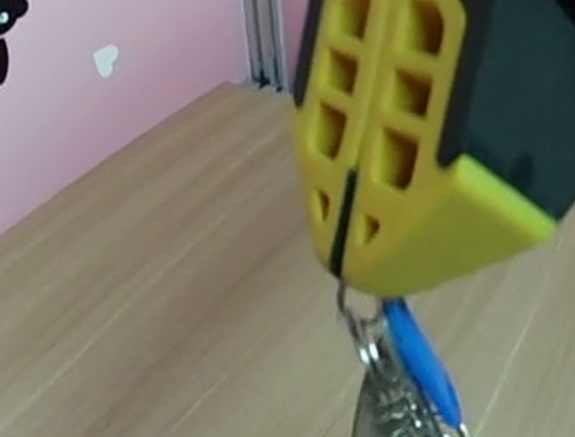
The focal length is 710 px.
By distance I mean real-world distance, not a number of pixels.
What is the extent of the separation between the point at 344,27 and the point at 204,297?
1.494ft

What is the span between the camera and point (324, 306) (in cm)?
54.7

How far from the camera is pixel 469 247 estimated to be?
0.406 ft

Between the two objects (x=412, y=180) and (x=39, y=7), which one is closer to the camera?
(x=412, y=180)

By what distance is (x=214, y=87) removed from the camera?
894 millimetres

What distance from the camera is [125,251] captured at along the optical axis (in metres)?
0.635

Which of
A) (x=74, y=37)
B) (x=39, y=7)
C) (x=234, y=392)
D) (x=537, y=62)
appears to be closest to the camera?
(x=537, y=62)

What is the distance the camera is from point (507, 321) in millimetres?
504

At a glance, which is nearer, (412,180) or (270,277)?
(412,180)

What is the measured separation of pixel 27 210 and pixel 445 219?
2.198ft

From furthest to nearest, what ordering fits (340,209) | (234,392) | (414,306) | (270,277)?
(270,277) > (414,306) > (234,392) > (340,209)

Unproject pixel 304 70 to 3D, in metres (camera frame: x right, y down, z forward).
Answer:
(0.003, -0.030, 0.141)

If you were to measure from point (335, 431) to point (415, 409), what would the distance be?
1.023 ft

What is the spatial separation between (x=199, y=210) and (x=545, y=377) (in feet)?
1.185

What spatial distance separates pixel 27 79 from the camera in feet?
2.193

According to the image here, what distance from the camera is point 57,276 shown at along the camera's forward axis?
61.5cm

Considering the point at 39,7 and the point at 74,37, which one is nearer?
the point at 39,7

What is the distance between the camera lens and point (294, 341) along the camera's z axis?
521mm

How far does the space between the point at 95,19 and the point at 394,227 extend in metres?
0.673

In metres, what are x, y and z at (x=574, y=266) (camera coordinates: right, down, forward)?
(0.235, 0.040, 0.544)

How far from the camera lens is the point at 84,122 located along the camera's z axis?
74.6 cm

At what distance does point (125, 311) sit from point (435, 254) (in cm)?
47.5

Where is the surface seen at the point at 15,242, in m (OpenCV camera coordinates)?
(-0.277, 0.024, 0.666)
